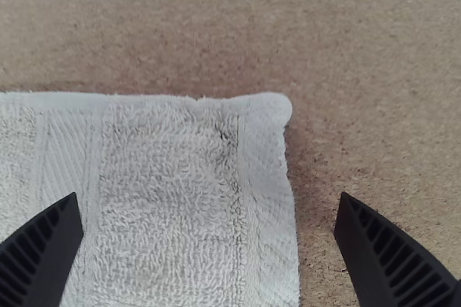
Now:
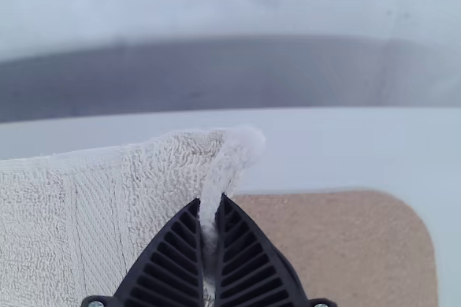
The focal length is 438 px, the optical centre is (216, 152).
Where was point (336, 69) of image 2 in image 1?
out of view
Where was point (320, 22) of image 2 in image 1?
out of view
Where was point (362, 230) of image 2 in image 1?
[414, 14]
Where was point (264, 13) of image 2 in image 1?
out of view
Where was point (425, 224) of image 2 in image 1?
out of view
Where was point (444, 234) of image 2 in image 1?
out of view
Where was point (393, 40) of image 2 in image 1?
out of view
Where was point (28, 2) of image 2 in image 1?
out of view
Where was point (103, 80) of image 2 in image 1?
out of view
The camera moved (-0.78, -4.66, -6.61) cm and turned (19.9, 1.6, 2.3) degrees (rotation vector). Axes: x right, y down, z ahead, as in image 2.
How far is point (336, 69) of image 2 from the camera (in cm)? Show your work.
Same point in image 1: out of view, so can't triangulate
Depth ≈ 61.6 cm
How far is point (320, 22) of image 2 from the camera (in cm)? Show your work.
Same point in image 1: out of view, so can't triangulate
Depth ≈ 53.5 cm
